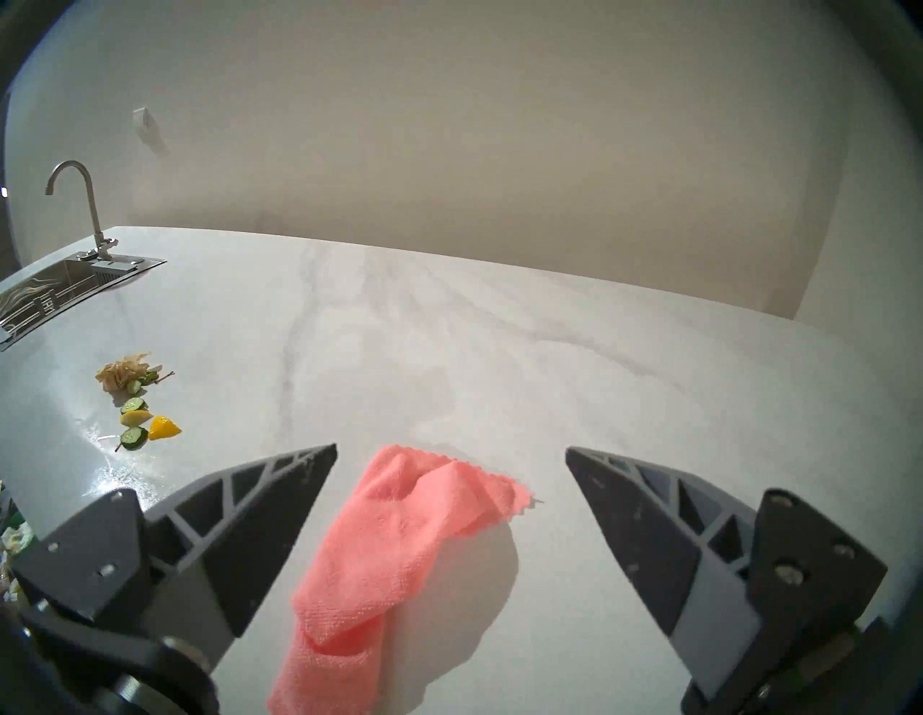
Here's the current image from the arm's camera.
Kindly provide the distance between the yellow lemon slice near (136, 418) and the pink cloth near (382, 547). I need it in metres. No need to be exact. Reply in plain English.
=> Straight-line distance, the yellow lemon slice near (136, 418) to the pink cloth near (382, 547): 0.32 m.
